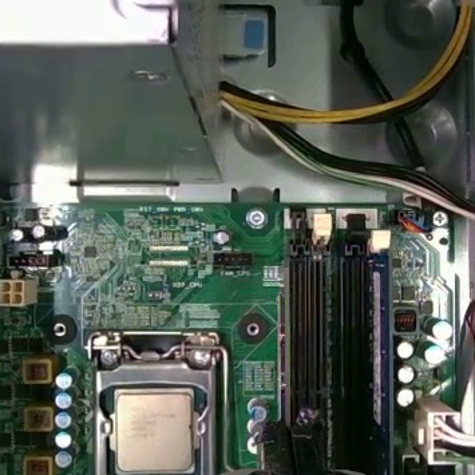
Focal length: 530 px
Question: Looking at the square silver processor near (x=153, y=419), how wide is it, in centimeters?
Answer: ~3.1 cm.

